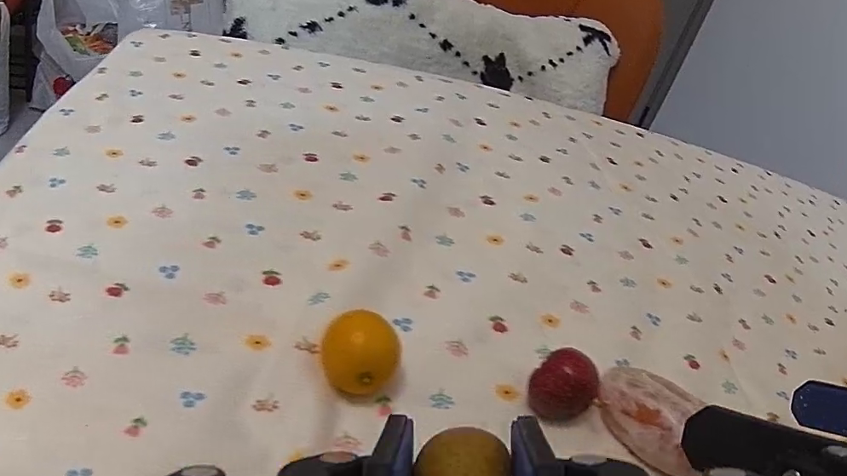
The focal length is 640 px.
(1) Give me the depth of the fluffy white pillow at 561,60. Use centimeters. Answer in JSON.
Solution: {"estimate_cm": 73.3}
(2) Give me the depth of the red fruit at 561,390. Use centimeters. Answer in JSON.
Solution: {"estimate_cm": 20.4}
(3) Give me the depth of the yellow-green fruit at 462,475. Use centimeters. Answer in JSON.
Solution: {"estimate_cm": 13.1}
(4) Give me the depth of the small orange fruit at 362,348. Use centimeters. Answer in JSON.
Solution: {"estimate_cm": 18.5}
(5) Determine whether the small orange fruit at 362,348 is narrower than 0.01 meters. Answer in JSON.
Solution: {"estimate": false}
